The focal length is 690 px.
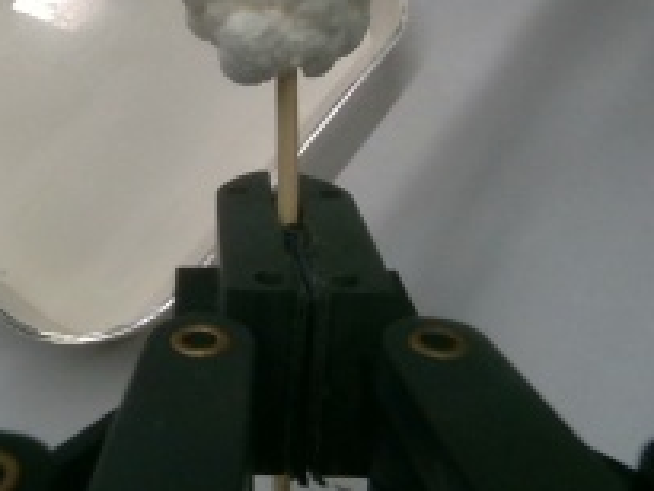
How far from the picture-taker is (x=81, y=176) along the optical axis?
185 millimetres

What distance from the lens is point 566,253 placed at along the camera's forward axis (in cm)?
18.1

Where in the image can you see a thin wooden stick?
(288, 151)

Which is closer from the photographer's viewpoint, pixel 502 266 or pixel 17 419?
pixel 17 419

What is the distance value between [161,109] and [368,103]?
0.061m

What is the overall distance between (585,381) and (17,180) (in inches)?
5.96

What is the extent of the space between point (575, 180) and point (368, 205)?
54 mm

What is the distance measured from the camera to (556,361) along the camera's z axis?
0.167 meters

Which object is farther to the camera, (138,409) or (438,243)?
(438,243)

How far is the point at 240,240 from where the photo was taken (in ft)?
0.294

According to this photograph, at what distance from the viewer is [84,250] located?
17.4 cm

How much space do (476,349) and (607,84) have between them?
0.522 ft

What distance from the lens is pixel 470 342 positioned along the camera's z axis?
0.247 feet

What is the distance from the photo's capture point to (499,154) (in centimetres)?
19.5

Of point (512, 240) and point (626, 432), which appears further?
point (512, 240)

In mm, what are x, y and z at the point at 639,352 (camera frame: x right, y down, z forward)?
(67, 23, 169)

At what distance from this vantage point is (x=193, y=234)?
178 mm

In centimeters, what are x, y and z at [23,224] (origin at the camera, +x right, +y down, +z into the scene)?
(-8.2, -0.5, 17.7)
